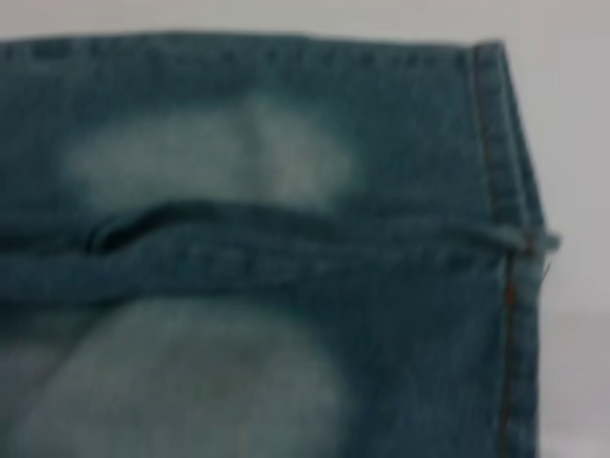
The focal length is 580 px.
(1) How far off is point <587, 390> from whoever took this picture?
Solution: 25.0 cm.
(2) How far off is point <392, 367> from whoever took this picture?
Solution: 26.1 cm.
(3) How far off is point <514, 276> from whoever took this picture?
Solution: 27.6 cm.
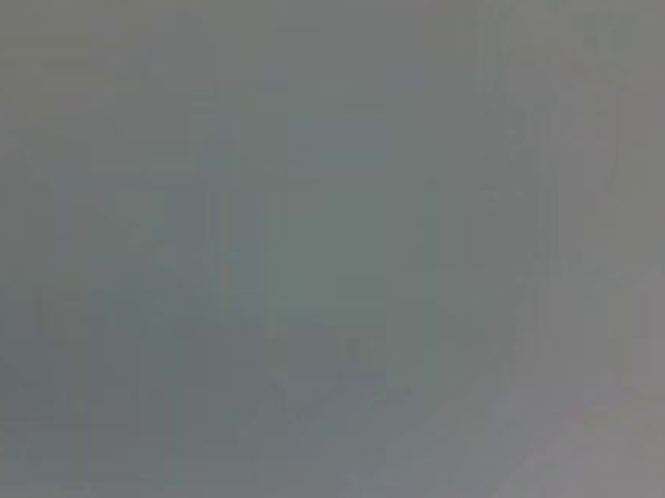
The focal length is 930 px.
(4) How far off is point <434, 325> from whoever took this picture?
Solution: 31.0 cm.
(5) How far off is point <77, 263> from whoever took this picture?
Solution: 30.8 cm.
(6) How far off is point <126, 438> from whoever took this picture?
Solution: 33.7 cm.
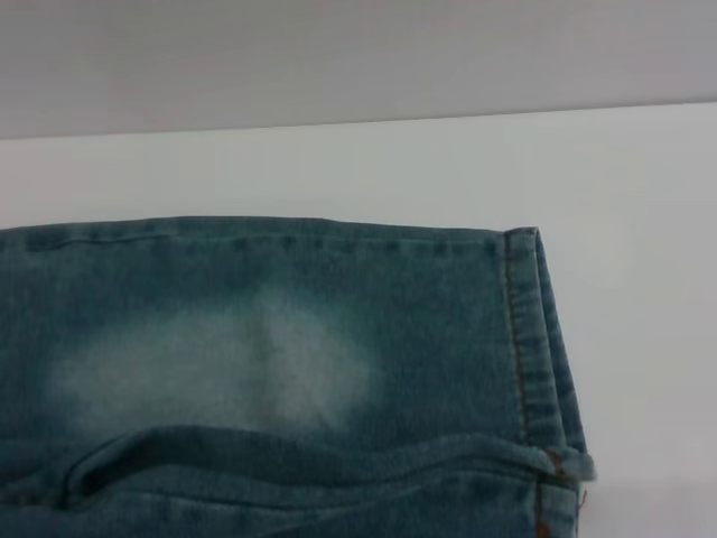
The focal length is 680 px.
(7) How far off is point <262, 316> from whoever took this picture?
Solution: 37.0 cm.
(8) How far off is point <114, 261> from whoever took this picture?
Solution: 41.0 cm.
(9) How far off is point <454, 50> from whoever took this picture?
Solution: 42.8 cm.
